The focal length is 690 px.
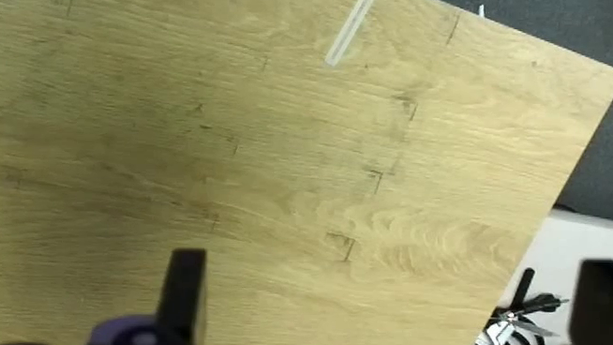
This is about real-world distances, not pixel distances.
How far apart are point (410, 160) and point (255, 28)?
168mm

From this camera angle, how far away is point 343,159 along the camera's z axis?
52.5 centimetres

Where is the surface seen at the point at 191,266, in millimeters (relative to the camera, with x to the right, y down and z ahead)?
(-25, 20, 145)

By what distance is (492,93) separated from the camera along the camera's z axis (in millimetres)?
550

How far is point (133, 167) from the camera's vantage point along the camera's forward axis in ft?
1.536

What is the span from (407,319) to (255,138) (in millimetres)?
236

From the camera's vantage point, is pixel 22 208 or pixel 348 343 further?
pixel 348 343

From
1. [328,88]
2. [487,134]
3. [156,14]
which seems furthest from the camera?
[487,134]

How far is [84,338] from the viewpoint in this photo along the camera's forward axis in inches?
20.03

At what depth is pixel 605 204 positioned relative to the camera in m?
1.808

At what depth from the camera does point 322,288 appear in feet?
1.868

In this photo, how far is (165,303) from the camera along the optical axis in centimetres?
12.7

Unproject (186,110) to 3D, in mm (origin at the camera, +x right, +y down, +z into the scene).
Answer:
(-82, -42, 465)

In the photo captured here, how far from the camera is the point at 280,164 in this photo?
50.8 centimetres

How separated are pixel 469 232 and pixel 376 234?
8.9 cm

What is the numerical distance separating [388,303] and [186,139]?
0.243 m

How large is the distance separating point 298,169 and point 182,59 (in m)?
0.122

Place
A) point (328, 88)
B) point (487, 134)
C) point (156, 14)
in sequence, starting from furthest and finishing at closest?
point (487, 134) → point (328, 88) → point (156, 14)

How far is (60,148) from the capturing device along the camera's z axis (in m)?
0.444

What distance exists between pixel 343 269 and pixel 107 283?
192 mm

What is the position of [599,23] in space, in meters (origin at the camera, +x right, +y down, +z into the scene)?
(0.633, -0.321, 1.587)

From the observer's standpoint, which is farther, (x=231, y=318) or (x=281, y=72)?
(x=231, y=318)
